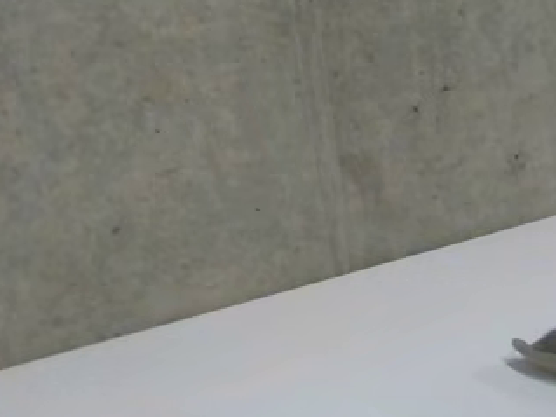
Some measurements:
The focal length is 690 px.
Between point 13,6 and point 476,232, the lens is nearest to point 13,6.
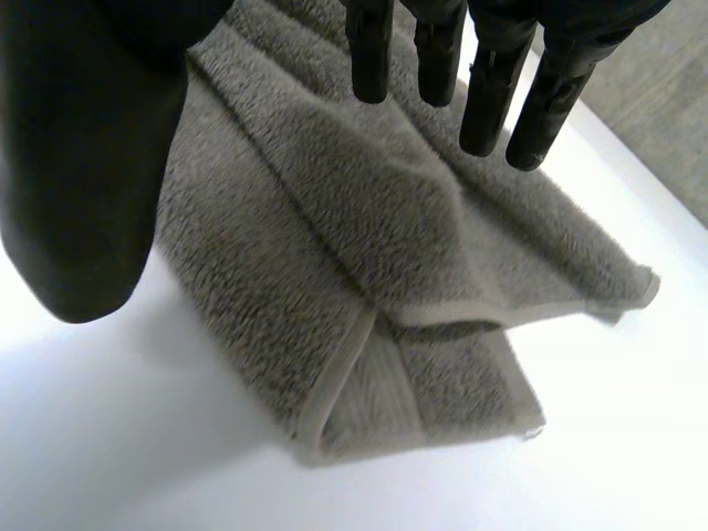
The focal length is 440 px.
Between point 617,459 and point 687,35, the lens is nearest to point 617,459.
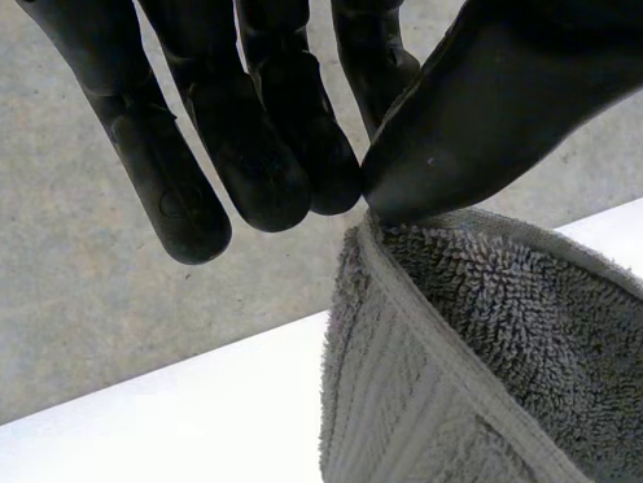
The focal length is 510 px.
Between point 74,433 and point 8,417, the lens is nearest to point 74,433.
